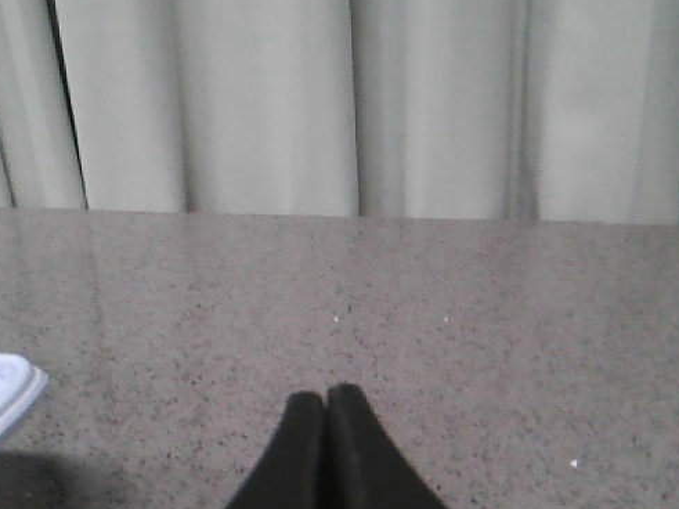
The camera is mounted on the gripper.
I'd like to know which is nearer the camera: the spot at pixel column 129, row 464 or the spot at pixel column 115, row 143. the spot at pixel column 129, row 464
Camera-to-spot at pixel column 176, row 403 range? approximately 36.3 centimeters
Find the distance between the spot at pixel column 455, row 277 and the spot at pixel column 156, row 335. approximately 22.2 centimeters
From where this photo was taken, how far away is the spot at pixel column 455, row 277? approximately 51.2 centimeters
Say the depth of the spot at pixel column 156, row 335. approximately 43.0 centimeters
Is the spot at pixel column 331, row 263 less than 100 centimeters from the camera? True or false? true
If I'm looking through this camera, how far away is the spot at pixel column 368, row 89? approximately 60.9 centimeters
